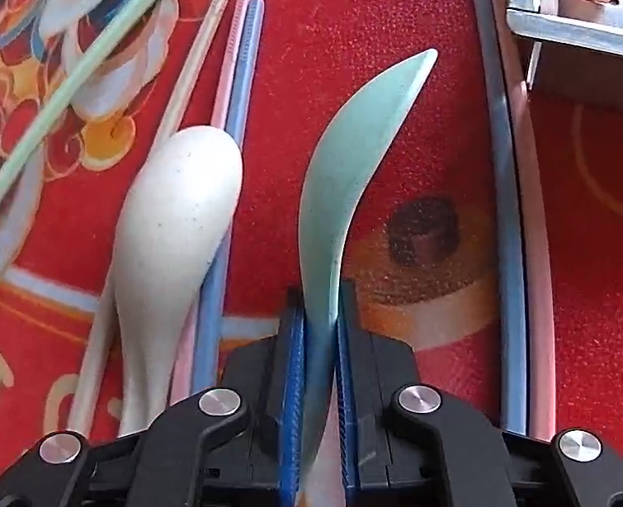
1. Which one's nearer, the spot at pixel (x=210, y=449) or the spot at pixel (x=252, y=125)?
The spot at pixel (x=210, y=449).
2. Depth of the spot at pixel (x=418, y=445) from the viewer (mm)?
77 millimetres.
3. Can you tell me whether the spot at pixel (x=596, y=18) or the spot at pixel (x=211, y=12) is closer to the camera?
The spot at pixel (x=596, y=18).
4. Is the spot at pixel (x=299, y=56) out past 210 millimetres from the camera? Reply YES or NO.
NO.
